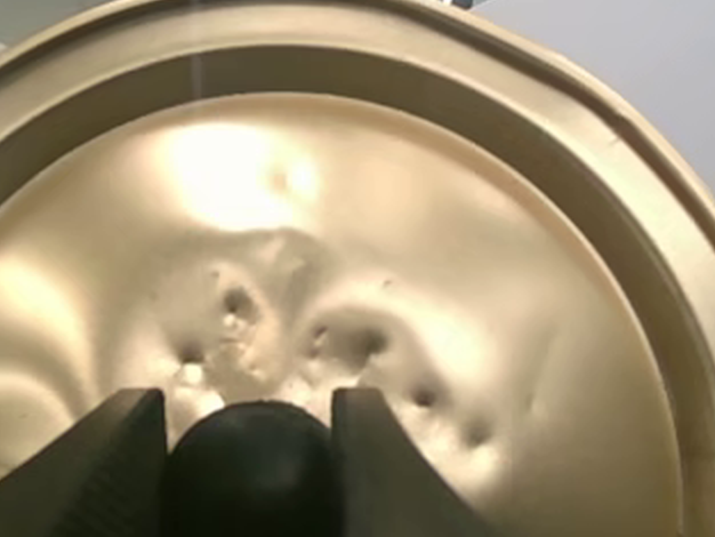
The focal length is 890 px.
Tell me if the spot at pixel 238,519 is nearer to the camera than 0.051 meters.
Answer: Nope.
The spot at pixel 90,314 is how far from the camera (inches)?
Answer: 6.0
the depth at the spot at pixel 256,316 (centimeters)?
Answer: 15.3
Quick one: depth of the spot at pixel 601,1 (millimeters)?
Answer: 368
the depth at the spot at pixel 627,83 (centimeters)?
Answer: 36.6
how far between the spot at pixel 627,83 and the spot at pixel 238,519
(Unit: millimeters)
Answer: 295
